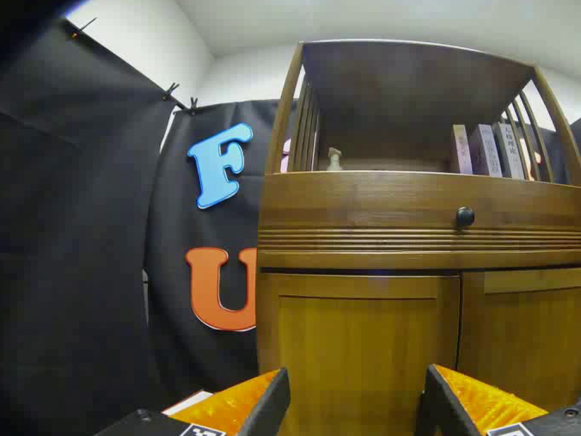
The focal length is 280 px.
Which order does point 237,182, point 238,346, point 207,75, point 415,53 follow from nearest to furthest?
point 415,53, point 238,346, point 237,182, point 207,75

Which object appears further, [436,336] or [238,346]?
[238,346]

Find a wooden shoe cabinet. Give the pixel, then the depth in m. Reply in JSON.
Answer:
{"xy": [419, 233], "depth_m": 0.319}

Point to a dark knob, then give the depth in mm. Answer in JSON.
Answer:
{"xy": [464, 217], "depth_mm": 299}

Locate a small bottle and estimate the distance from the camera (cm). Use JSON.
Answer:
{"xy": [333, 160], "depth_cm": 72.9}

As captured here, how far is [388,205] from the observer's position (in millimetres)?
339

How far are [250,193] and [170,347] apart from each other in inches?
25.93

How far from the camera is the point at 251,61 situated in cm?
151.4

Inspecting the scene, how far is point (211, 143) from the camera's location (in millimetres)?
951

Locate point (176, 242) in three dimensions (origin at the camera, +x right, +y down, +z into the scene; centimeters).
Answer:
(-38.6, 7.7, 86.4)

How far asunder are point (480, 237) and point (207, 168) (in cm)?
85.7

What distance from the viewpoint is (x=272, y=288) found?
0.36 m

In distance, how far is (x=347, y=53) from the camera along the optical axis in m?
0.53

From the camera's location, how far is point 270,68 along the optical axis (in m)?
1.45

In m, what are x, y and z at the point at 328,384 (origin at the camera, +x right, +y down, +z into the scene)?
(0.038, 0.260, 0.314)

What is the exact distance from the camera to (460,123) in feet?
2.22

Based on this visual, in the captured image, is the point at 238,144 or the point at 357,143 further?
the point at 238,144

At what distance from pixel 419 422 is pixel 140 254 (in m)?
0.86

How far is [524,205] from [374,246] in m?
0.24

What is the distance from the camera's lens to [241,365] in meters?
0.75
